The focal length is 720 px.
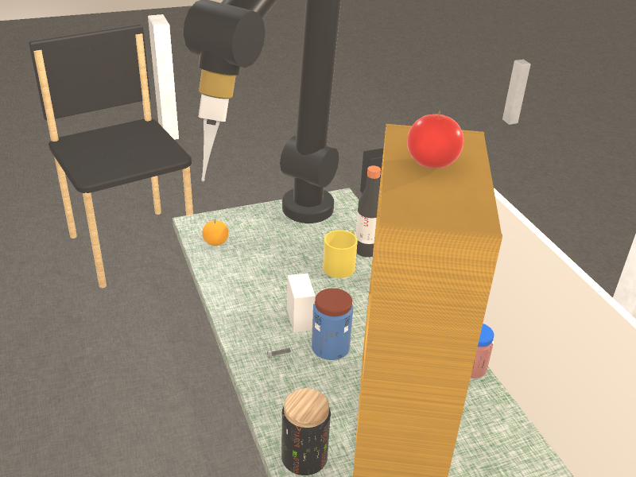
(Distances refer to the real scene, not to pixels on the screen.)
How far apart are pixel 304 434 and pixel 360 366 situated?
1.028ft

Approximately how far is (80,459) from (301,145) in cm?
116.9

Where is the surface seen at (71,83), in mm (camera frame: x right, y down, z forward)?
(-931, -586, 2720)

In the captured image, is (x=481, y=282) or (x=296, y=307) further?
(x=296, y=307)

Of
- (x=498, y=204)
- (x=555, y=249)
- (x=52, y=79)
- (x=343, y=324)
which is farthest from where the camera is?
(x=52, y=79)

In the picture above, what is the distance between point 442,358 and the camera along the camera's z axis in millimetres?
1050

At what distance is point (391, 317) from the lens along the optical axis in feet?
3.331

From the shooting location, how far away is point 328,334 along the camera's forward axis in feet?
4.680

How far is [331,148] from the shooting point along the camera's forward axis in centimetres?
179.9

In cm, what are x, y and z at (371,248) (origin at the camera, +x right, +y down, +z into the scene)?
(13.0, 2.4, 175.3)

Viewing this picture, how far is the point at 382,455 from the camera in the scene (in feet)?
3.898

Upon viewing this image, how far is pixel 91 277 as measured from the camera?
2.851 meters

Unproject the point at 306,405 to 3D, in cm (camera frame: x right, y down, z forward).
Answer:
(-1.9, 27.6, 119.4)

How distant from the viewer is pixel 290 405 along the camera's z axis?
119.2cm

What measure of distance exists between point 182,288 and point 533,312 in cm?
149.4

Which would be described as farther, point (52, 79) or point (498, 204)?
point (52, 79)

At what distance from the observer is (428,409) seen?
1114 millimetres

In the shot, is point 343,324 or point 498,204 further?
point 498,204

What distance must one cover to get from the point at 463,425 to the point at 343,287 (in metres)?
0.451

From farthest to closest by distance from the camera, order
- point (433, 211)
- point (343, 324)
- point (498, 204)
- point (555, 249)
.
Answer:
point (498, 204) → point (555, 249) → point (343, 324) → point (433, 211)

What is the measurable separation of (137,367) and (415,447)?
151.1 cm

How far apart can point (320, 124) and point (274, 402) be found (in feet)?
2.319

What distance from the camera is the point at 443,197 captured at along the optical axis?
0.990 m
